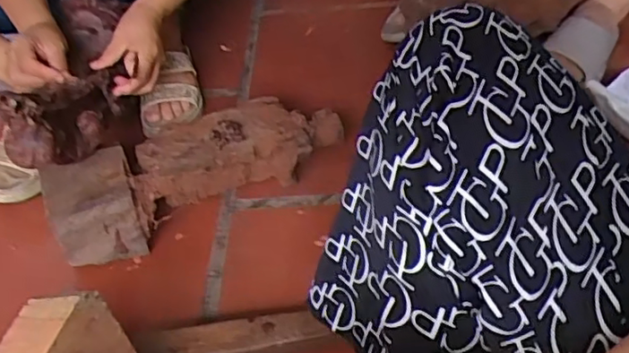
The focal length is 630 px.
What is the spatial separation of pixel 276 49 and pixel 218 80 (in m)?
0.143

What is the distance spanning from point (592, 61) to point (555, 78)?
0.592 m

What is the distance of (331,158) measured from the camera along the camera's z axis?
2.790 ft

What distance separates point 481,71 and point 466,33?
3.3 cm

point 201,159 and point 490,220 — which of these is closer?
point 490,220

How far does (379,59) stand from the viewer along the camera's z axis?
1.182 m

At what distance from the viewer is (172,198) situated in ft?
2.545

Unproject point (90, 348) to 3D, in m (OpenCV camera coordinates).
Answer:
(-0.165, 0.127, 0.463)

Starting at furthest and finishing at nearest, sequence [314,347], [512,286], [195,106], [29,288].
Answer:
[195,106]
[29,288]
[314,347]
[512,286]

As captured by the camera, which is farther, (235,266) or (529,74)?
(235,266)

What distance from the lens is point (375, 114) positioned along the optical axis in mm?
498

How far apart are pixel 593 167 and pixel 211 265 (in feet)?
1.598

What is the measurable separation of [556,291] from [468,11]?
0.670 feet

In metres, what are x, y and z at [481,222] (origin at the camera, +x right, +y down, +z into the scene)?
(0.105, 0.029, 0.395)

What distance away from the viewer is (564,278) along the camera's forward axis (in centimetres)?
36.2

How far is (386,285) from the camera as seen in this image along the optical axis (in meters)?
0.449

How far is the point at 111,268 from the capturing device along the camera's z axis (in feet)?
2.464

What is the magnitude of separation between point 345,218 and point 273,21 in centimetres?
67.5

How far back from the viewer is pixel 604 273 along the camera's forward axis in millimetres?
362

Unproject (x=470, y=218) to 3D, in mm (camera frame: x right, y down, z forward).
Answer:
(100, 27, 399)

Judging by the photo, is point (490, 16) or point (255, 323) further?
point (255, 323)

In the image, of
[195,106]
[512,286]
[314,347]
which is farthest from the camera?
[195,106]

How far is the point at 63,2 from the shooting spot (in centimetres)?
93.2
